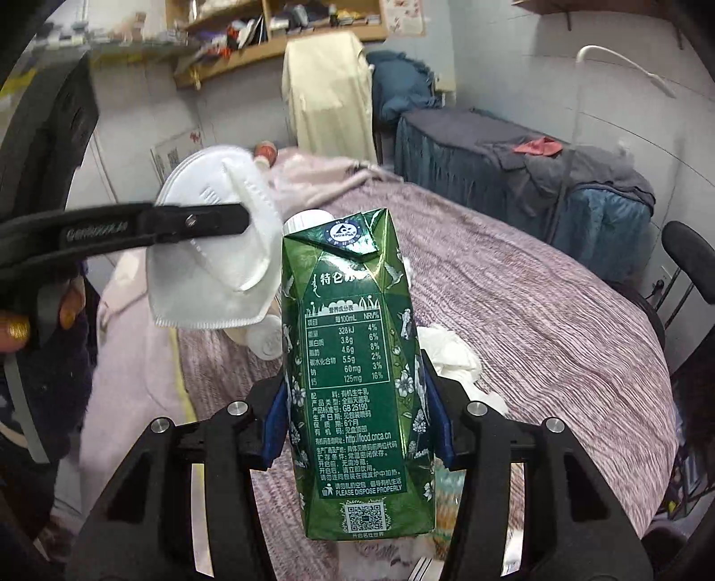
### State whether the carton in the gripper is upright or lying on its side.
The carton is upright.

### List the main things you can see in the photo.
A green carton, black gripper jaws, a white face mask, a table with a striped cloth, a black chair, a wooden shelf and a white lamp are in view.

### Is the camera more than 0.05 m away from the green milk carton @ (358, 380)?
Yes

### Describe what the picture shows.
A black gripper holds a green drink carton above a cloth-covered table in a cluttered room, while another black gripper on the left holds a white mask.

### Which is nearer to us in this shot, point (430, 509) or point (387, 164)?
point (430, 509)

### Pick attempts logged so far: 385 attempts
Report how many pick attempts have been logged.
385 attempts

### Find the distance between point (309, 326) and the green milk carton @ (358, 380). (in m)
0.023

